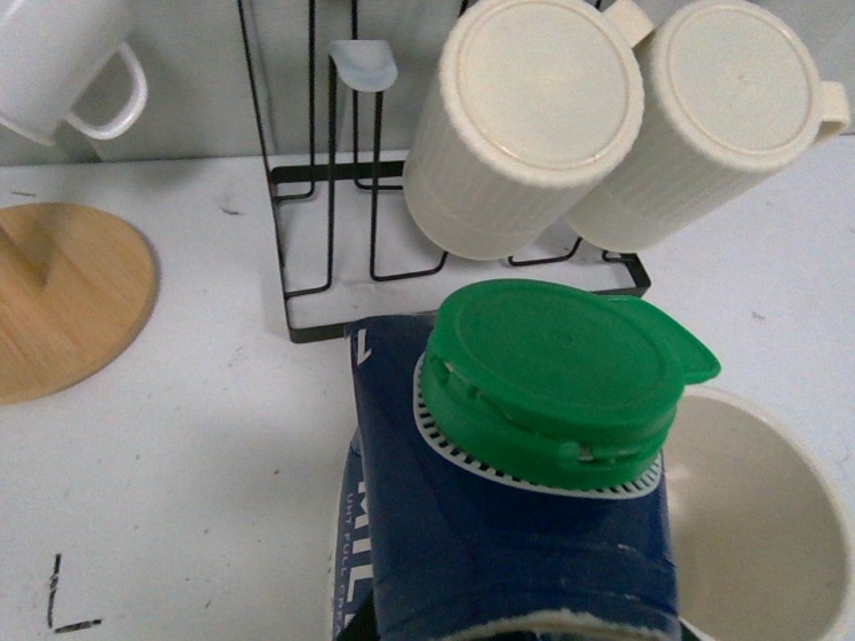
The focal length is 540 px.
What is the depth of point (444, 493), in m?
0.071
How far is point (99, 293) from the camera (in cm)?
27.8
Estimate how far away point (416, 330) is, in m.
0.103
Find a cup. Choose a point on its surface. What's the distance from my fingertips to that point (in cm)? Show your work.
Where the fingertips would meet: pixel (474, 441), depth ≈ 10.2 cm
Cup: pixel (738, 103), depth ≈ 19.9 cm
Forward = object depth - fingertip depth = 19.9 - 10.2 = 9.7 cm
Right of the fingertips ≈ 10.8 cm
Down from the fingertips ≈ -10.6 cm
Straight-line distance = sqrt(forward^2 + right^2 + down^2) = sqrt(9.7^2 + 10.8^2 + (-10.6)^2) = 18.0 cm
